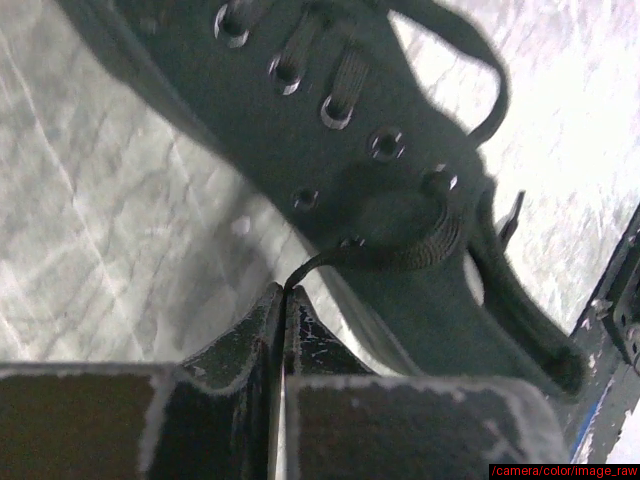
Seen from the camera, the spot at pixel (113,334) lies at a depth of thirteen centimetres.
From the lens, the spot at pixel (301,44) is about eleven centimetres away.
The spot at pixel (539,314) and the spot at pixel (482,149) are ten centimetres apart.
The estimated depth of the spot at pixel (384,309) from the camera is fourteen centimetres.
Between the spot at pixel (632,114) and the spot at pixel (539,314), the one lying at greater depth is the spot at pixel (632,114).
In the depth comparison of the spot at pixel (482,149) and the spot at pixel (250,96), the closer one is the spot at pixel (250,96).
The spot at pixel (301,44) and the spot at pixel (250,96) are two centimetres apart.
